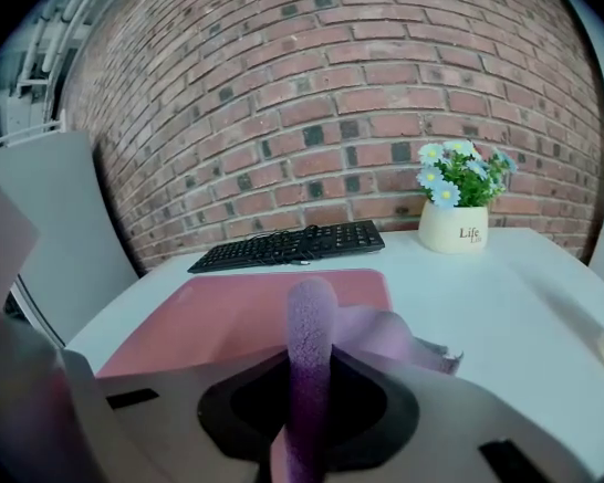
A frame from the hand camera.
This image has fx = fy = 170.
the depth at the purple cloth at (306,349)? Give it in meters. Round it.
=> 0.08 meters or so.
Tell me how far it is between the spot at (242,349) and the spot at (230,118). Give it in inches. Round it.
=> I'd say 19 inches.
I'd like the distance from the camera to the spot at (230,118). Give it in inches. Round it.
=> Estimated at 14 inches.
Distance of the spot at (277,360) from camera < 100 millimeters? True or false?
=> True
